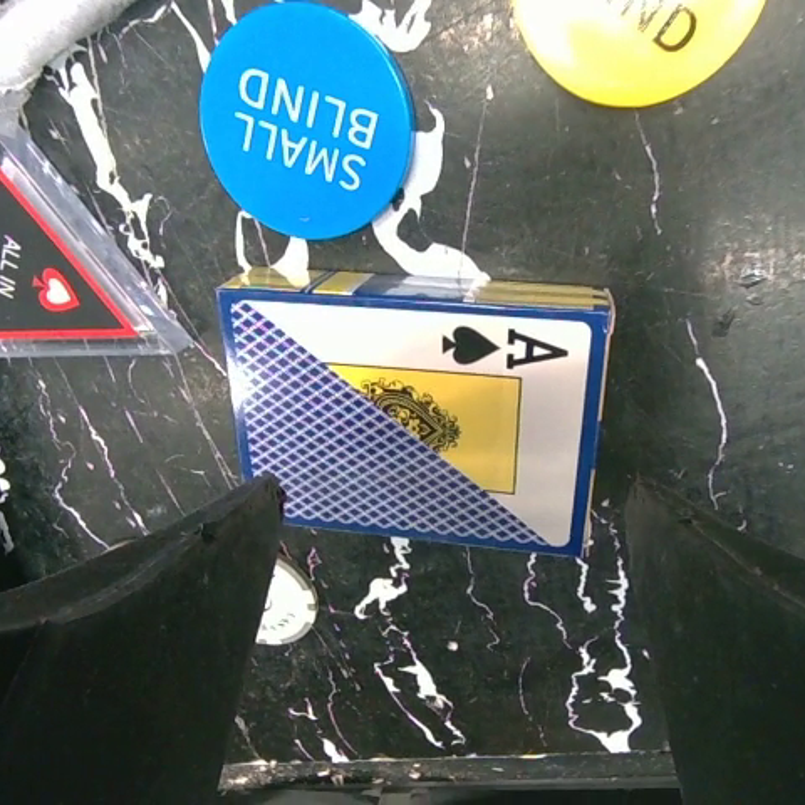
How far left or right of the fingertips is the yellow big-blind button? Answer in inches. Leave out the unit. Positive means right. +1.3
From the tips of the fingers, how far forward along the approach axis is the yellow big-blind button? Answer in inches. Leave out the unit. 2.3
